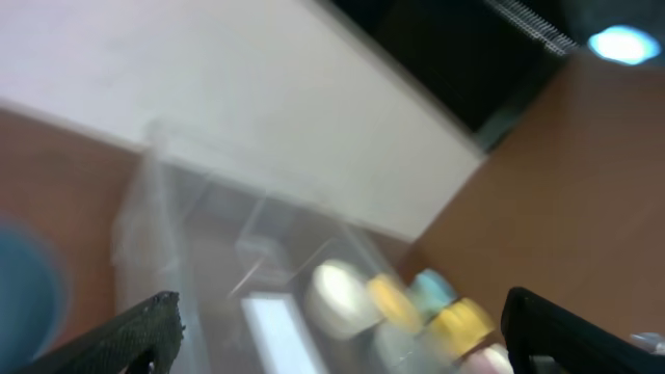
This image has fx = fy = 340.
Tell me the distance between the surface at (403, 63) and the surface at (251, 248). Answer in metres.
About 0.522 m.

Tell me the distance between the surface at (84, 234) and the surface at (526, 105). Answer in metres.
About 1.100 m.

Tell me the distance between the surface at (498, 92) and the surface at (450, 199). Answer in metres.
About 0.349 m.

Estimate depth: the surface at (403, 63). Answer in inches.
About 29.7 in.

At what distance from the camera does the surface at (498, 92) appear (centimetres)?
About 94.9 cm.

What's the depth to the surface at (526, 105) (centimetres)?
About 100.2 cm.

